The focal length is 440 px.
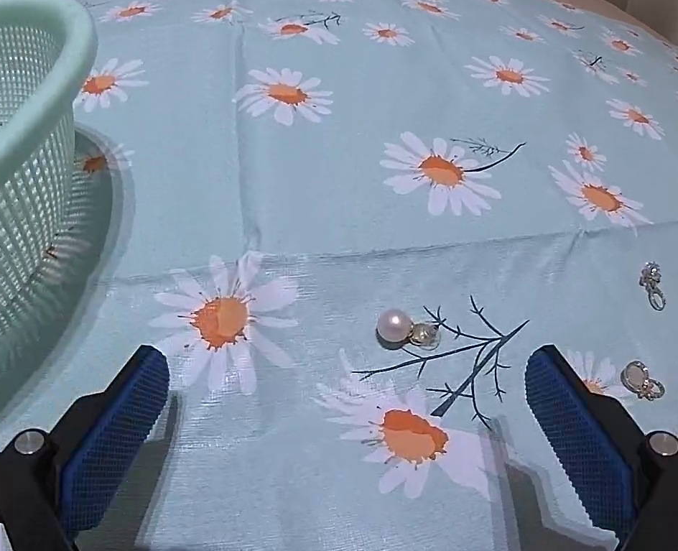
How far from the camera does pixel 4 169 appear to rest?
0.09 m

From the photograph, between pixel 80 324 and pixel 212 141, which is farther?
pixel 212 141

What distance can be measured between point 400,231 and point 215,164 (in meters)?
0.09

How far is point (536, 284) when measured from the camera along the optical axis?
18.0cm

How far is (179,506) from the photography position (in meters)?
0.11

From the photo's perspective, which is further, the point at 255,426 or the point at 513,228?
the point at 513,228

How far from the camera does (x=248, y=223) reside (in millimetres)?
181

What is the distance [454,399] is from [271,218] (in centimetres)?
10.3

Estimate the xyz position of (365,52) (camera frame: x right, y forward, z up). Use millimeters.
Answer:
(19, 289, 160)

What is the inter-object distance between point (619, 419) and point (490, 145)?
0.20 metres

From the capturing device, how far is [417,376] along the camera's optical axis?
0.15m

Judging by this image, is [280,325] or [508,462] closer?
[508,462]

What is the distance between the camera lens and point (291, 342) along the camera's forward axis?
15.1 centimetres

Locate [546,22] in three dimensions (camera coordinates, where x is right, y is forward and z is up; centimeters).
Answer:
(26.3, 44.5, 31.1)

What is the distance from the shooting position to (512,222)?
200 mm

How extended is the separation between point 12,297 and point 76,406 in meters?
0.09

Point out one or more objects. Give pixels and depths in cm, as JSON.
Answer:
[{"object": "pearl earring", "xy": [393, 327], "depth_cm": 15.7}]

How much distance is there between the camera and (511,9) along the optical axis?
0.45m
